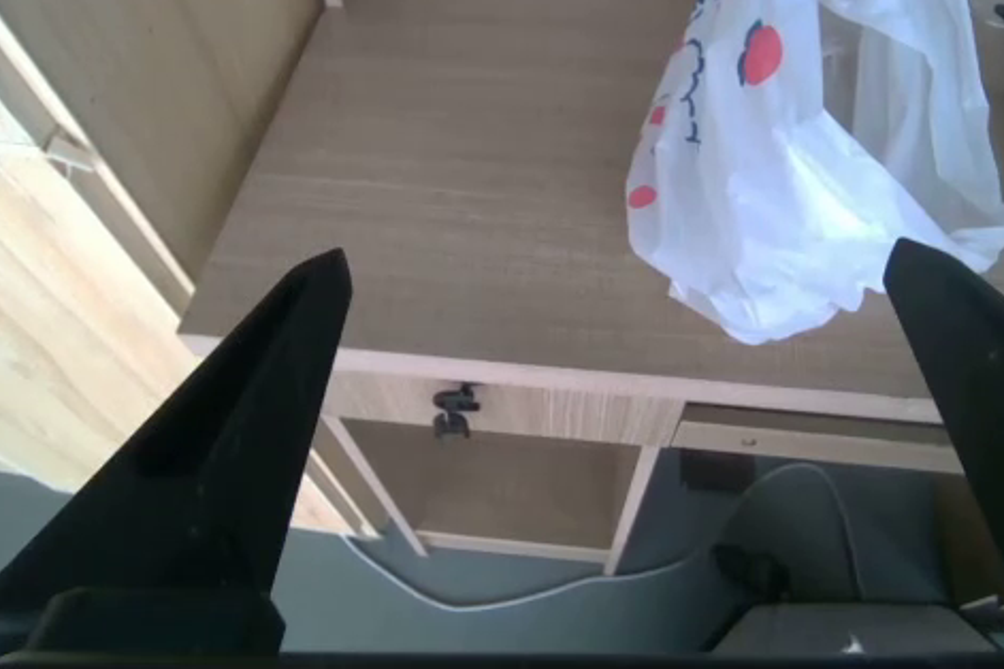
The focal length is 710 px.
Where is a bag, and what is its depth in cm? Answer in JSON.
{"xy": [804, 137], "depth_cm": 30.2}
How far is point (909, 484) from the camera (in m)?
1.12
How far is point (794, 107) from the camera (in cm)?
30.4
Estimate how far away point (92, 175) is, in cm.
39.6
